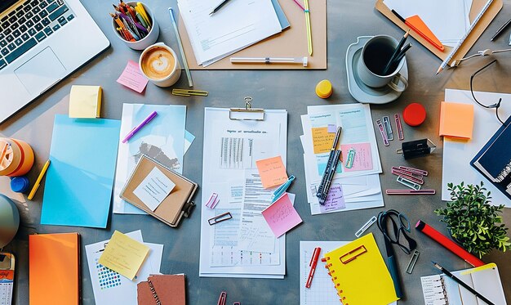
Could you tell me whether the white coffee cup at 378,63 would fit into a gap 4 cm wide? Nope
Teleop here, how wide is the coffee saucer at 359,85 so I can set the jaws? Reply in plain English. The width across the coffee saucer at 359,85 works out to 12.3 cm.
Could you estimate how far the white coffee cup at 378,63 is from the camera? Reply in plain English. The white coffee cup at 378,63 appears at a camera distance of 99.2 cm.
